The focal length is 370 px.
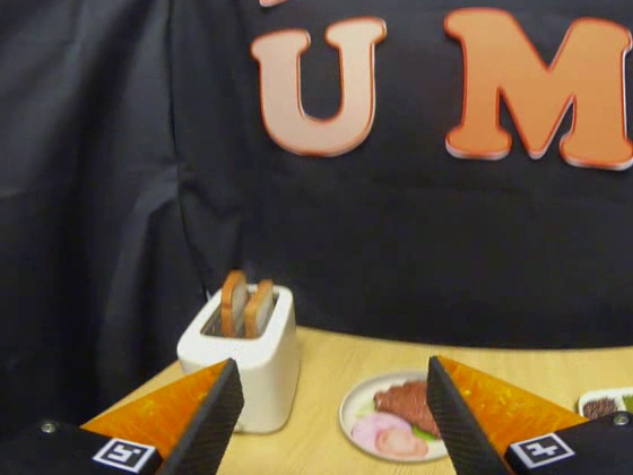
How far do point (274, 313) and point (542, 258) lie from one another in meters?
0.503

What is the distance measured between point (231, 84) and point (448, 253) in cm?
67.1

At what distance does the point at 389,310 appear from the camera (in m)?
0.811

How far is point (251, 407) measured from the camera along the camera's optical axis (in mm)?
414

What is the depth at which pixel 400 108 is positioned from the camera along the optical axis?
643 millimetres

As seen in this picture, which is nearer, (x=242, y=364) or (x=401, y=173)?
(x=242, y=364)

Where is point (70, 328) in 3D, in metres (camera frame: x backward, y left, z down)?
(-0.703, 0.573, 0.253)

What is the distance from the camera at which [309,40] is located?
2.216ft

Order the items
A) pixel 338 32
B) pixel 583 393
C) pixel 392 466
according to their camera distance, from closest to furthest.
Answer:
pixel 392 466 → pixel 583 393 → pixel 338 32

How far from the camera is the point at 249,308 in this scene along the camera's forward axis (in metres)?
0.465

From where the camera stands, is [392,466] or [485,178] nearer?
[392,466]

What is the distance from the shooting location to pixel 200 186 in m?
0.919

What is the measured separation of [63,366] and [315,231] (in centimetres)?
72.3

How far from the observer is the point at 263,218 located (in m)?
0.895

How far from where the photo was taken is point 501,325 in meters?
0.690

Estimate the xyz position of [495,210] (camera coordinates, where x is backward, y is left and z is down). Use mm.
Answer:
(-626, -330, -52)

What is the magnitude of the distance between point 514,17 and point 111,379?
1.292 meters

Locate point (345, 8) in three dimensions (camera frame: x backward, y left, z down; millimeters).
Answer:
(-615, -53, -530)

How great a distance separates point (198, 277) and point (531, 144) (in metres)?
0.888

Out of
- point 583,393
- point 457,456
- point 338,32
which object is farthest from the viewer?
point 338,32

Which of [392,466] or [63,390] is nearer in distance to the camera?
[392,466]

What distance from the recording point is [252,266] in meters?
0.970

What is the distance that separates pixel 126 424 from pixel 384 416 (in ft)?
1.450
